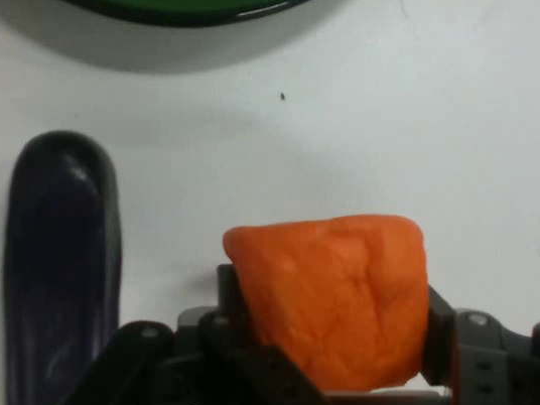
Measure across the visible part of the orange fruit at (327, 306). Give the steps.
Real size ≈ 4.3 cm
Opposite edges: (250, 314), (427, 296)
Apparent size = √((427 - 250)² + (314 - 296)²) = 178 px
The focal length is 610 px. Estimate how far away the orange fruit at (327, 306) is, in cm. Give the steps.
Distance = focal length · real size / apparent size = 610 · 4.3 / 178 = 14.7 cm
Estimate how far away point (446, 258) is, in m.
0.25
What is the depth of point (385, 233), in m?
0.15
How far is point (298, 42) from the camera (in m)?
0.26
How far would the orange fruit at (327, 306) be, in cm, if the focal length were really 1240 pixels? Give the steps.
Distance = focal length · real size / apparent size = 1240 · 4.3 / 178 = 30.0 cm
